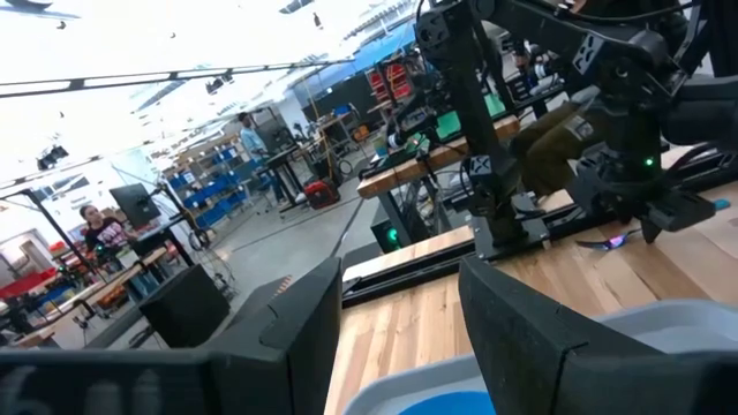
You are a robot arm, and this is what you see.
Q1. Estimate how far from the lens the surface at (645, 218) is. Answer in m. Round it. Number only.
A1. 0.47

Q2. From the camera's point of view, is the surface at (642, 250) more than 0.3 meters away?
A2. yes

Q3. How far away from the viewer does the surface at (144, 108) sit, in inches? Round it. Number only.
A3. 201

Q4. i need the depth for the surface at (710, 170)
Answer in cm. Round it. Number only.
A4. 58

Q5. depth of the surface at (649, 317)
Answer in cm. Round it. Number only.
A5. 41

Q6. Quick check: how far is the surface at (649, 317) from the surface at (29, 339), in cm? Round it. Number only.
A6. 346

